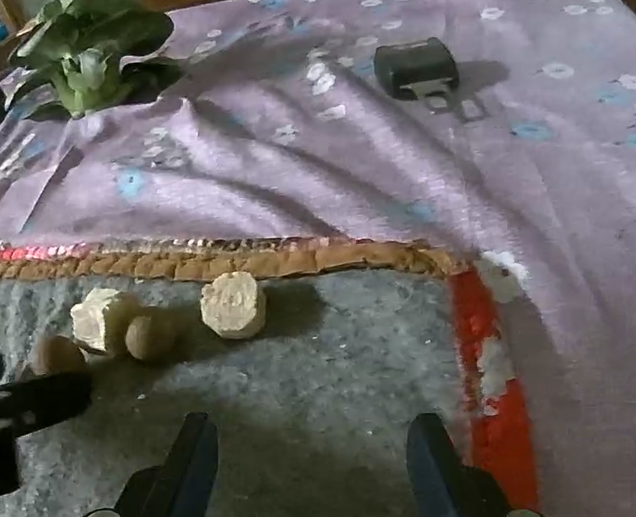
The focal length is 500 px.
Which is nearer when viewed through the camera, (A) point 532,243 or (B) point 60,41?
(A) point 532,243

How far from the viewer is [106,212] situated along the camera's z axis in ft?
0.926

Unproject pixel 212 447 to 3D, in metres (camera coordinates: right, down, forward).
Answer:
(-0.024, 0.043, 0.105)

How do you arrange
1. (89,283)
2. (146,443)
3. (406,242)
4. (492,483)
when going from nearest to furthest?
(492,483), (146,443), (406,242), (89,283)

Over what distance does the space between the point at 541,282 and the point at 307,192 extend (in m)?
0.123

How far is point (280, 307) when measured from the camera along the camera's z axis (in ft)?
0.644

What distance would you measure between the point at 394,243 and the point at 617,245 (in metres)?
0.102

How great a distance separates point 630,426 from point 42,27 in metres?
0.459

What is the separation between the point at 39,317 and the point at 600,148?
310 mm

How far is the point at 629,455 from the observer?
129 millimetres

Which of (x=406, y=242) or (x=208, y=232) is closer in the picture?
(x=406, y=242)

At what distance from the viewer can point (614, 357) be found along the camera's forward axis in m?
0.156

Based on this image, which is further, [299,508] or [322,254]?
[322,254]

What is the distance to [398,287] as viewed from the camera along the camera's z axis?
182mm

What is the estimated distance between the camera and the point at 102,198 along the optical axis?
0.296 meters

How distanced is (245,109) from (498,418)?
10.76 inches

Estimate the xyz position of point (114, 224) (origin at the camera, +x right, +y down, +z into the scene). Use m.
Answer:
(-0.114, -0.021, 0.264)

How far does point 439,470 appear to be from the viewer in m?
0.089

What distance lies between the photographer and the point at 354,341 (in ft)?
0.585

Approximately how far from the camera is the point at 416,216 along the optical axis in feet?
0.742

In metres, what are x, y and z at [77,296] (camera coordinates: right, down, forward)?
(-0.119, 0.017, 0.227)

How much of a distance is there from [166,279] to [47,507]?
114 mm

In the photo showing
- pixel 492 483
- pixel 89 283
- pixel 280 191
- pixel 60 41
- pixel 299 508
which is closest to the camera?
pixel 492 483
